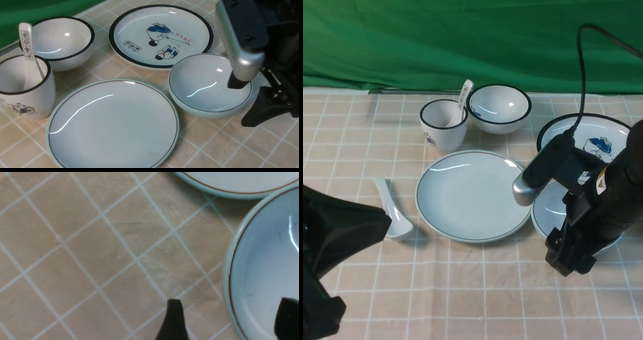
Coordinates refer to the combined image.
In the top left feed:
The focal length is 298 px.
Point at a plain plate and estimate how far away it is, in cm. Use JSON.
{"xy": [112, 130], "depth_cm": 42.9}
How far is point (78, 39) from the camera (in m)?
0.505
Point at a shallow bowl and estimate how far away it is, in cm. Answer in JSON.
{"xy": [203, 85], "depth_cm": 49.4}
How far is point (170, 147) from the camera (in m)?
0.403
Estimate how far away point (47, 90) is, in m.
0.396
